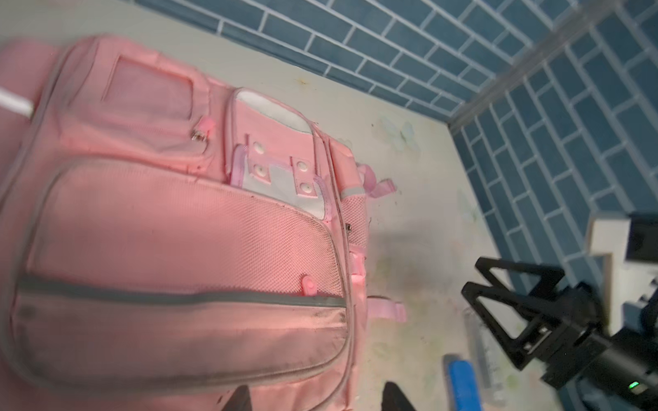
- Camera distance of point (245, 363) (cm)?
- 16.8 cm
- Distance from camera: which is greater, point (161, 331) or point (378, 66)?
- point (378, 66)
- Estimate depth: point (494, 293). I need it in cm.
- 26.4 cm
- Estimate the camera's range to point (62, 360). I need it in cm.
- 12.4 cm
